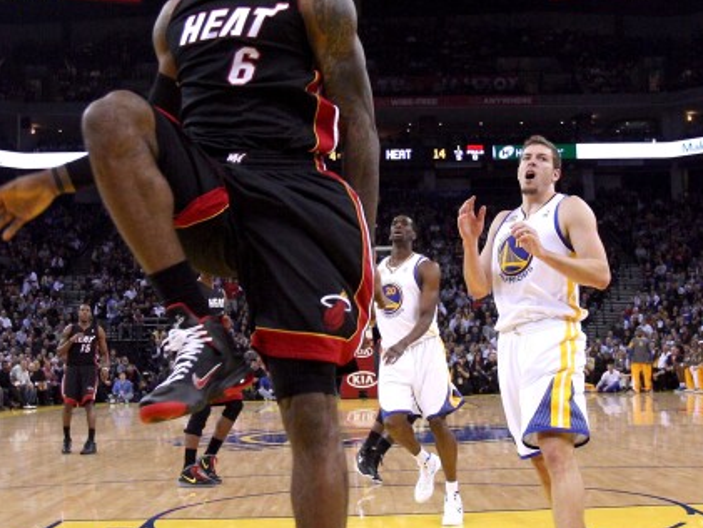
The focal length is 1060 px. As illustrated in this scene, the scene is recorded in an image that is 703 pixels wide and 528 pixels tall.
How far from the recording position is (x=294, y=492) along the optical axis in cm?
278

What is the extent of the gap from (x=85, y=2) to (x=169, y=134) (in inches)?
1457

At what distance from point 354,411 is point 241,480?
9021mm

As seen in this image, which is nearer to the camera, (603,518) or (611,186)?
(603,518)

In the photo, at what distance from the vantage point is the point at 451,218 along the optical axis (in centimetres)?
3667

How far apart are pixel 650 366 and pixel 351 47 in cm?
2418

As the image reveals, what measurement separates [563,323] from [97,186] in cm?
317

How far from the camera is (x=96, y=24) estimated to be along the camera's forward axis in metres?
38.6

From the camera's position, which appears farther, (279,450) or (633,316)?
(633,316)

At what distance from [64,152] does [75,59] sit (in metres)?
3.75

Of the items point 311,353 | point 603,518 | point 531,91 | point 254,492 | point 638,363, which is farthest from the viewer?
point 531,91

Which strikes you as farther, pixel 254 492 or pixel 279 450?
pixel 279 450

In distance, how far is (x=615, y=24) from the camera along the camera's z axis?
38.6 meters

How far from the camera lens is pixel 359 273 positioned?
9.56ft

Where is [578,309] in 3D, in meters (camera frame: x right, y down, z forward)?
(1.18, 0.24, 5.44)

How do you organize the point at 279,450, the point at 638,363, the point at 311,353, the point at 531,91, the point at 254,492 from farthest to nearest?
the point at 531,91 → the point at 638,363 → the point at 279,450 → the point at 254,492 → the point at 311,353

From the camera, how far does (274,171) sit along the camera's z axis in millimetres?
2910

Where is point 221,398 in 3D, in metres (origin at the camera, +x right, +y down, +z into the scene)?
(-0.34, 0.35, 2.79)

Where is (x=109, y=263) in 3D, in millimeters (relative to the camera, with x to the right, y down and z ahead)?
(-7600, -33, 33745)

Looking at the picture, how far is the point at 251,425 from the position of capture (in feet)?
56.1

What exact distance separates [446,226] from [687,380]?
36.9 ft

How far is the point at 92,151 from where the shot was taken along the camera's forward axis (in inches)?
103

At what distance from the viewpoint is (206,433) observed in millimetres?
16300
